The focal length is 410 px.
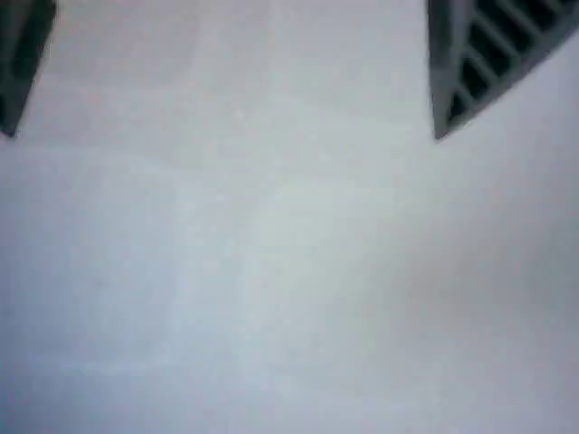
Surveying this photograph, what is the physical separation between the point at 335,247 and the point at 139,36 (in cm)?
16.6

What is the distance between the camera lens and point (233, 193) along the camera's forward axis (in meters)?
0.230

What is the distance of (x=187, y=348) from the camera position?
0.225 m

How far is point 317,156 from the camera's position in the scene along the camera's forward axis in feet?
0.755

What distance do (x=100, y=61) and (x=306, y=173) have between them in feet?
0.448

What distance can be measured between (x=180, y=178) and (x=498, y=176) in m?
0.177

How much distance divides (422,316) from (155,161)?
0.171 meters

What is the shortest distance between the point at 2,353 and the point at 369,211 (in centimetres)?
22.1

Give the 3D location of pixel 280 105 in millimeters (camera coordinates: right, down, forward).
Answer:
(-5, -64, 233)

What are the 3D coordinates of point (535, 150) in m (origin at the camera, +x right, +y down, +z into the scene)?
(0.135, -0.037, 0.225)

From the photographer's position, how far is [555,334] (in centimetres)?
21.8

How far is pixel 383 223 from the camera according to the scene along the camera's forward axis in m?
0.226

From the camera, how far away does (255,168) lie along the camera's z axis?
23.1 centimetres

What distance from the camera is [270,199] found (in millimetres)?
229

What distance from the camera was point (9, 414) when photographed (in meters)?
0.226

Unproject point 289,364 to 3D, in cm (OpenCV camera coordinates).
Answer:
(0.0, 8.0, 22.2)

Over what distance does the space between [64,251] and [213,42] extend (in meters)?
0.146

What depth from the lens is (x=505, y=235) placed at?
0.731ft
